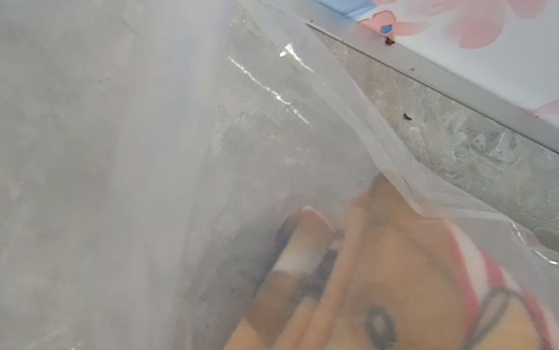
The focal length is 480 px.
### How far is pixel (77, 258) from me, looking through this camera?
around 21.5 centimeters

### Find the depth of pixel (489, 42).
around 41.4 centimeters

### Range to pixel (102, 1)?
around 26.1 centimeters

